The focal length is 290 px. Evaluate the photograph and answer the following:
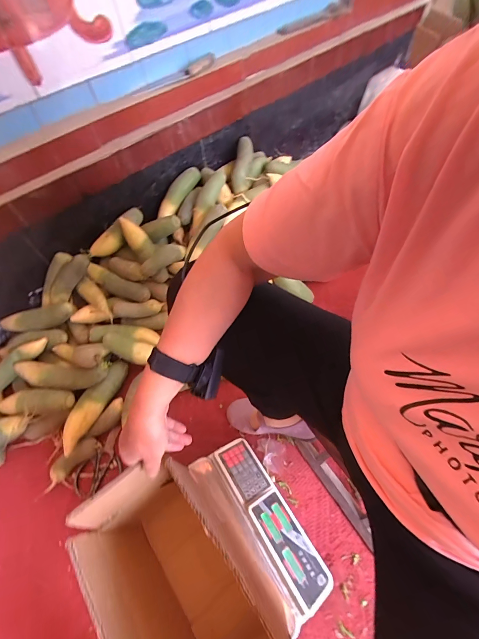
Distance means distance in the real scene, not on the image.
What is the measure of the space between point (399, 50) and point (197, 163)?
3.733 feet

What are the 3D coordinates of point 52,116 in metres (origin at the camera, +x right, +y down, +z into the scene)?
(-0.474, -0.513, 0.744)

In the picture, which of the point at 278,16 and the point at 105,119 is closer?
the point at 105,119

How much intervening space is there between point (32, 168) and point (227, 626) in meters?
1.047

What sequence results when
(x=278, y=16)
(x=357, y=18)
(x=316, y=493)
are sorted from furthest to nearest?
(x=357, y=18)
(x=278, y=16)
(x=316, y=493)

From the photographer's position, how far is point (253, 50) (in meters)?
0.909

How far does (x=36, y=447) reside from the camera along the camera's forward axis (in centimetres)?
76.6

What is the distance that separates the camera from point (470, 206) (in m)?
0.166

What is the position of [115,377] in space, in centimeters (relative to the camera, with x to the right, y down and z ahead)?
(-33.0, 15.5, 78.2)

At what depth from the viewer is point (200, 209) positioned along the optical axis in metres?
0.918

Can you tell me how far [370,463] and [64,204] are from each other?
0.927 m

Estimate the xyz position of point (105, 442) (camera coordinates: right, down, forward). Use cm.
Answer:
(-34.4, 31.5, 75.5)

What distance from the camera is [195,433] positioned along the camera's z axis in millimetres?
766

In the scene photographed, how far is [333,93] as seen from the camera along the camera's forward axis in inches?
54.06

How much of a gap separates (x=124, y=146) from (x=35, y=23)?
373mm

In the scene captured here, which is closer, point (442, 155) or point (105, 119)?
point (442, 155)

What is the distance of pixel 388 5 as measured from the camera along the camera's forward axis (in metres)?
1.093

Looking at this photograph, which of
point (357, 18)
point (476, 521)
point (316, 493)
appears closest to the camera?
point (476, 521)

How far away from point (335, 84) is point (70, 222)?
1.334 meters

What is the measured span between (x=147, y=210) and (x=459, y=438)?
40.57 inches

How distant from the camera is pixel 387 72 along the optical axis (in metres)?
1.322

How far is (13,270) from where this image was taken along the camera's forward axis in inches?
34.16
